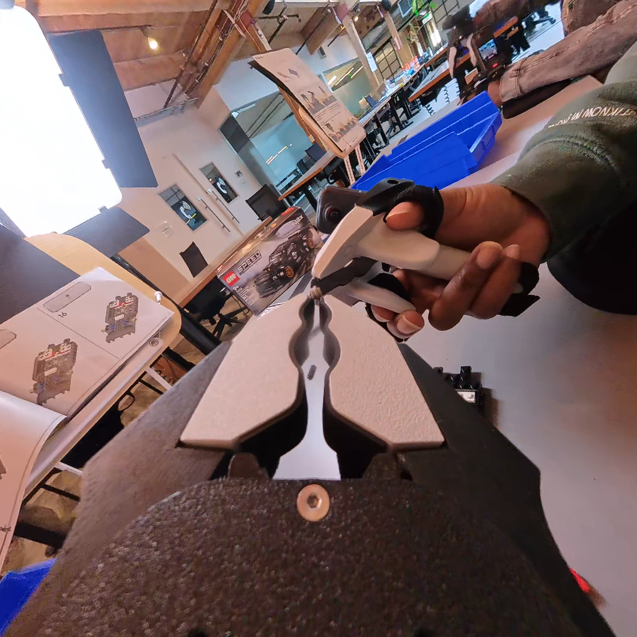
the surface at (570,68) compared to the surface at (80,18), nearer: The surface at (570,68)
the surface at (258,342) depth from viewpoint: 9.4 cm
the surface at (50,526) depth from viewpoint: 141.2 cm
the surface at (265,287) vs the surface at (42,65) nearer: The surface at (42,65)
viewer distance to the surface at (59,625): 3.6 cm
